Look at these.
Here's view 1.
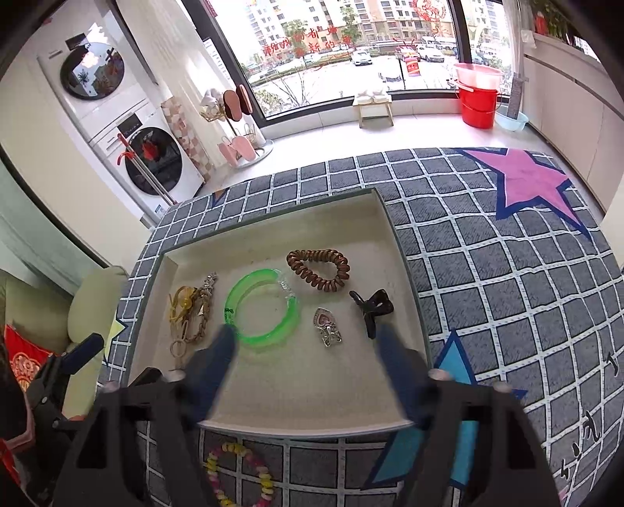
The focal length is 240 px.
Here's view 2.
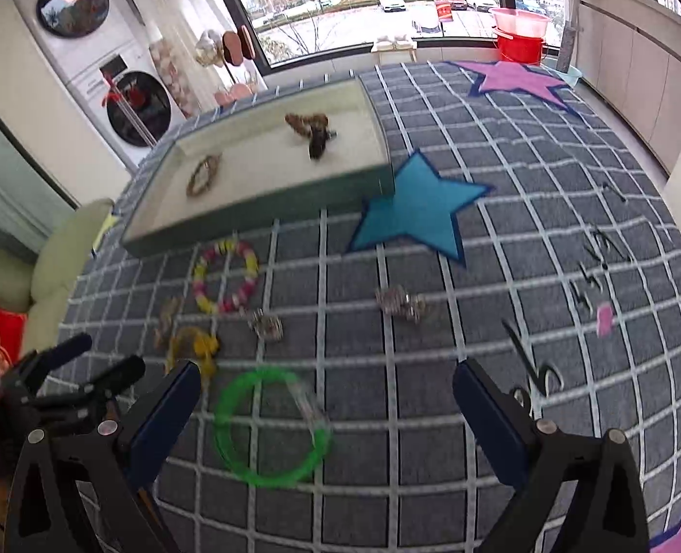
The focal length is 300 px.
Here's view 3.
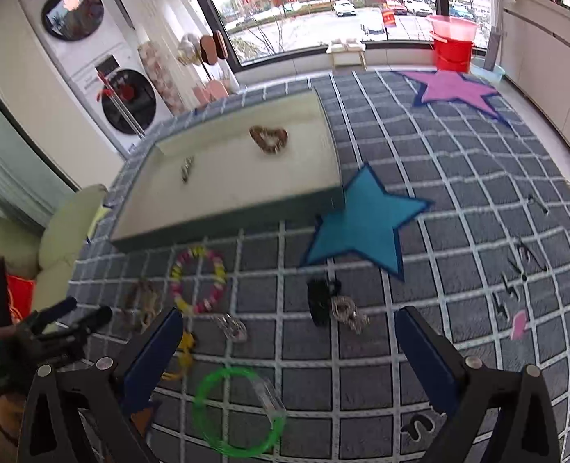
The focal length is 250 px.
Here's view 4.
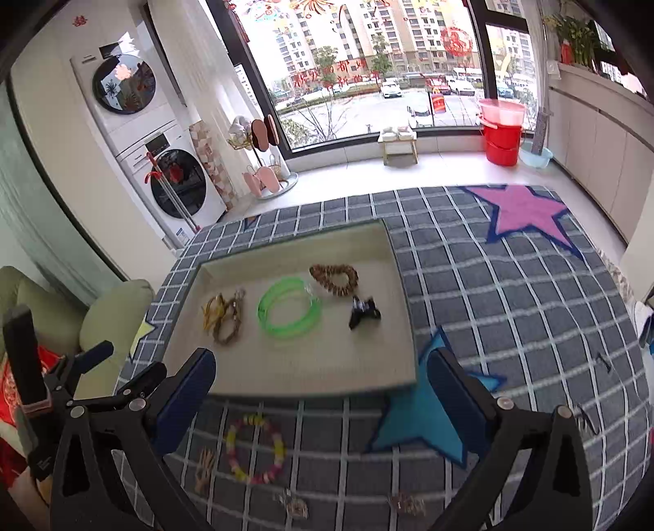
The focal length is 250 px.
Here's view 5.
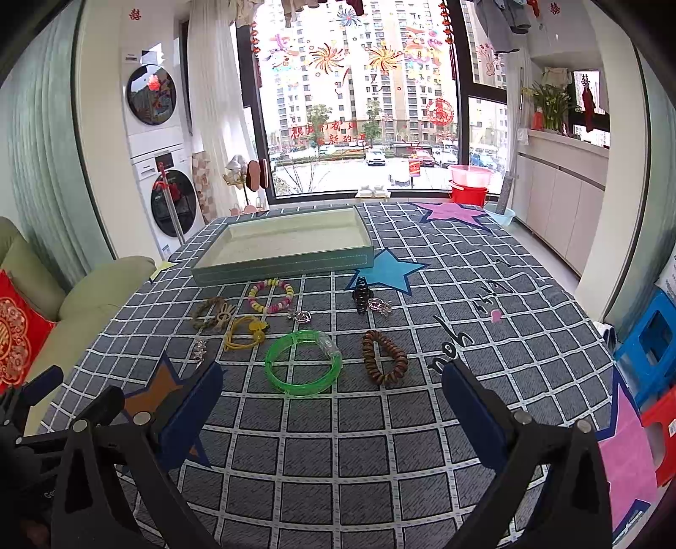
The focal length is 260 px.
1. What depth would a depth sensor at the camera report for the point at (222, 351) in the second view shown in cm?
roughly 20.0 centimetres
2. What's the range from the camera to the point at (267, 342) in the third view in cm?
roughly 18.3 centimetres
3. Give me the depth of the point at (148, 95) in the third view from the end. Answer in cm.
roughly 143.9 centimetres
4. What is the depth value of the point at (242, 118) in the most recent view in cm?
roughly 172.9 centimetres
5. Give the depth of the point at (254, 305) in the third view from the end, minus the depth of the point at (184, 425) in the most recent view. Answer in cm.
13.8 centimetres
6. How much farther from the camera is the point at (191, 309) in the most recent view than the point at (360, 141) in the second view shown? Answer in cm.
5.1 centimetres
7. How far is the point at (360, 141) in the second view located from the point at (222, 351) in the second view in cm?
roughly 23.9 centimetres
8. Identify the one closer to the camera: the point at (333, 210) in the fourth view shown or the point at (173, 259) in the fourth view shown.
the point at (333, 210) in the fourth view shown
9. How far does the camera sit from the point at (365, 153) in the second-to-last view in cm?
roughly 176.4 centimetres
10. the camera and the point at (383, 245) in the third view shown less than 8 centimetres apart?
no
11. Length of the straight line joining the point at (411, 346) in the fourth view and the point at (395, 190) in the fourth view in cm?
roughly 29.3 centimetres
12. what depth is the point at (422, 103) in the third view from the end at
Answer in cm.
roughly 29.2 centimetres
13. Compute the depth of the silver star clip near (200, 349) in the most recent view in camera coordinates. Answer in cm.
roughly 26.5 centimetres
